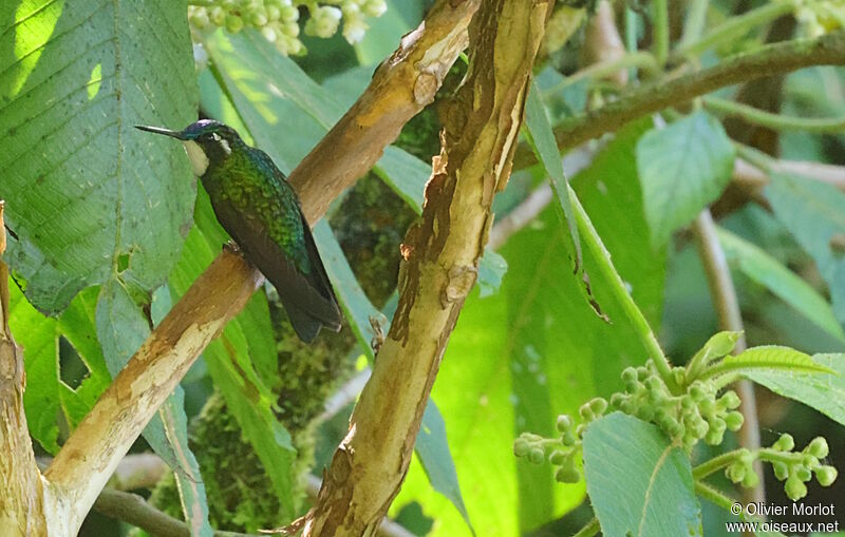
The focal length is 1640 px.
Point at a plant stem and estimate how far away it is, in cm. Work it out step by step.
Location: (621, 291)
Opposite edges: (566, 186), (676, 392)
Span in the image = sqrt((676 - 566)**2 + (392 - 186)**2) = 234 px
Actual span ~ 8.7 cm
Depth = focal length * actual span / span in the image = 1640 * 8.7 / 234 = 61.0 cm
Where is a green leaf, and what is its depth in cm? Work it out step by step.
Location: (242, 359)
Opposite edges: (201, 188), (293, 514)
Span in the image = sqrt((293 - 201)**2 + (514 - 188)**2) = 339 px
Actual span ~ 14.2 cm
Depth = focal length * actual span / span in the image = 1640 * 14.2 / 339 = 68.7 cm
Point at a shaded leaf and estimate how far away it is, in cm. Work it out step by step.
Location: (550, 165)
Opposite edges: (531, 84), (580, 270)
Span in the image = sqrt((580 - 531)**2 + (270 - 84)**2) = 192 px
Actual span ~ 5.9 cm
Depth = focal length * actual span / span in the image = 1640 * 5.9 / 192 = 50.4 cm
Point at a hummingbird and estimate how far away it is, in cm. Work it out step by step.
Location: (262, 221)
Opposite edges: (196, 121), (334, 330)
Span in the image = sqrt((334 - 196)**2 + (330 - 121)**2) = 250 px
Actual span ~ 8.9 cm
Depth = focal length * actual span / span in the image = 1640 * 8.9 / 250 = 58.4 cm
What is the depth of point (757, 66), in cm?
91.7
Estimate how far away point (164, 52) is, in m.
0.53
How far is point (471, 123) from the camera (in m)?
0.49
